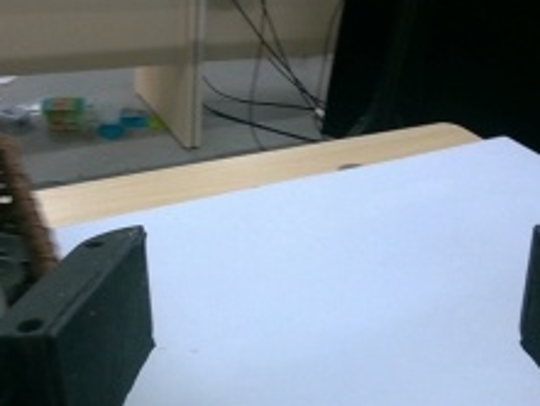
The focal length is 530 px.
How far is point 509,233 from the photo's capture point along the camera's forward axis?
0.523 meters

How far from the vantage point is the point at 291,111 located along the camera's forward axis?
2318mm

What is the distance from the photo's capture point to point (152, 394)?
12.95 inches

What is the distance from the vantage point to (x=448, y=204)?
1.826 feet

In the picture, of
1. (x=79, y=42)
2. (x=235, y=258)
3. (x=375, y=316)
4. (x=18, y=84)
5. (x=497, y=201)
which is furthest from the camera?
(x=18, y=84)

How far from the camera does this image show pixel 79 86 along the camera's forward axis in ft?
7.696

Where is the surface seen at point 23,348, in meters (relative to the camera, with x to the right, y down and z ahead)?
(-0.029, 0.017, 0.064)

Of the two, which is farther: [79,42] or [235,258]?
[79,42]

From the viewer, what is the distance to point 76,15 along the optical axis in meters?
1.576

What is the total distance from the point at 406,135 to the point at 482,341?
1.293 ft

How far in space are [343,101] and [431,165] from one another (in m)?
1.092

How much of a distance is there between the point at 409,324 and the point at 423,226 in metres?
0.144

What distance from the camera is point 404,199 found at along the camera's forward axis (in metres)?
0.557

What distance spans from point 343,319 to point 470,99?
3.819ft

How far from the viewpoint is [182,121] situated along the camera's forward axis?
1953mm

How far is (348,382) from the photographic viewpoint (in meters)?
0.350

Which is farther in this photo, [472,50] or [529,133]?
[472,50]

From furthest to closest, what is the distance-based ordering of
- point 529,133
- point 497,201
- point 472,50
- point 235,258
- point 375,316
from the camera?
point 472,50 > point 529,133 > point 497,201 > point 235,258 > point 375,316

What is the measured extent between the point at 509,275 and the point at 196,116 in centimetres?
156.7

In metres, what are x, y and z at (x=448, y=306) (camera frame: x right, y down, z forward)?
(0.146, 0.085, 0.422)

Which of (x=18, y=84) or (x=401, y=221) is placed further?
(x=18, y=84)

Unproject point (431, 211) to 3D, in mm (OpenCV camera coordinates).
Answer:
(168, 9, 541)

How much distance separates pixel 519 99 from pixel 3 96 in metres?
1.931
